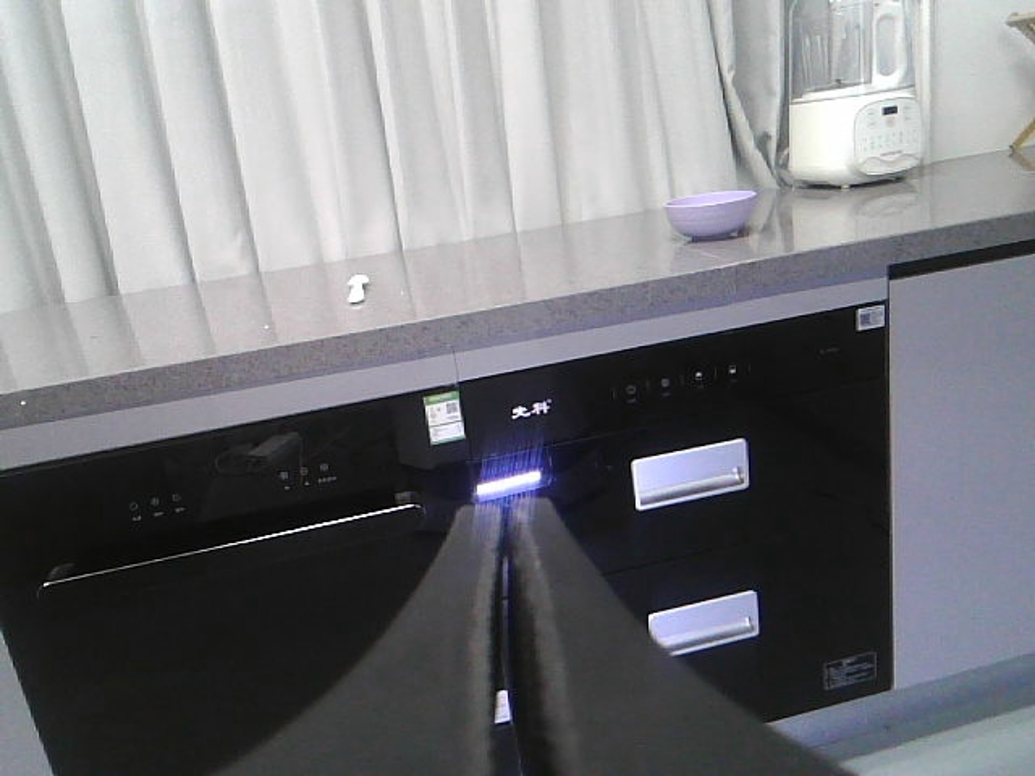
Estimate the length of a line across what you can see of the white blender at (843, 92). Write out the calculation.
Real span ≈ 24.4 cm
Edge pixels: (789, 92), (914, 92)
Span in pixels = 914 − 789 = 125 px
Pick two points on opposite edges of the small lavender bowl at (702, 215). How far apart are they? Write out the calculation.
Real span ≈ 11.6 cm
Edge pixels: (667, 215), (749, 215)
Span in pixels = 749 − 667 = 82 px
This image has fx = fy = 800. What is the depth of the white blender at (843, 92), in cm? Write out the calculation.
Depth = focal length × real span / span in pixels = 800 × 24.4 / 125 = 156.2 cm
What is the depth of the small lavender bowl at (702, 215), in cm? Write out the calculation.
Depth = focal length × real span / span in pixels = 800 × 11.6 / 82 = 113.2 cm
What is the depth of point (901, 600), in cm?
121.6
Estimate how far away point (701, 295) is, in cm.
101.1
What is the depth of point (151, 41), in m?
1.398
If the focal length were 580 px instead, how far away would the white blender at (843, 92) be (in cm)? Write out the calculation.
Depth = focal length × real span / span in pixels = 580 × 24.4 / 125 = 113.2 cm
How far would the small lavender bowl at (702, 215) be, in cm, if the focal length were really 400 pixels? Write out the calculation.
Depth = focal length × real span / span in pixels = 400 × 11.6 / 82 = 56.6 cm
